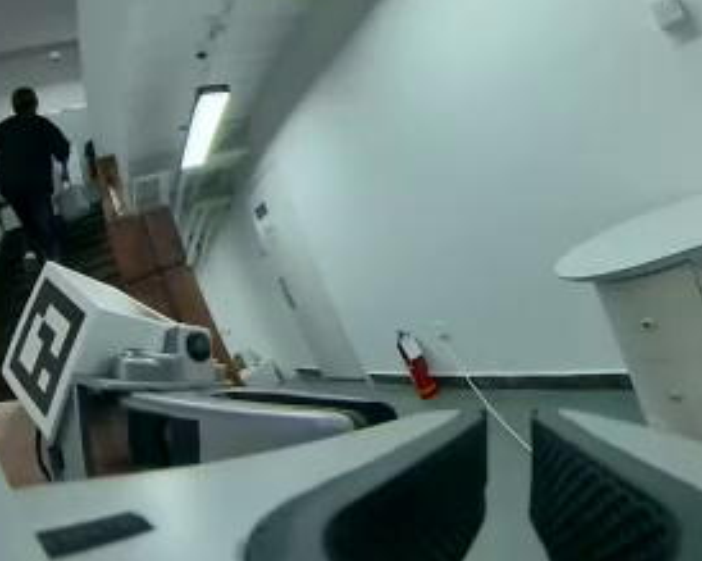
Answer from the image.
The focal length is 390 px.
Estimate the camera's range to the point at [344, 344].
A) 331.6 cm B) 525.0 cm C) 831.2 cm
A) 331.6 cm
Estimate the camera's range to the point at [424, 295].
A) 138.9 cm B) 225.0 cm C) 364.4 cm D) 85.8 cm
B) 225.0 cm
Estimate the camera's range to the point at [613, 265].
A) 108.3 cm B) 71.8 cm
B) 71.8 cm
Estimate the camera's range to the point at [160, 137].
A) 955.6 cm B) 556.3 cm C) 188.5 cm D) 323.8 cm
D) 323.8 cm
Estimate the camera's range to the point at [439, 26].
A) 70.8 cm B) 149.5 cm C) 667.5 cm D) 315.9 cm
B) 149.5 cm
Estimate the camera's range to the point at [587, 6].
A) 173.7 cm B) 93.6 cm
B) 93.6 cm
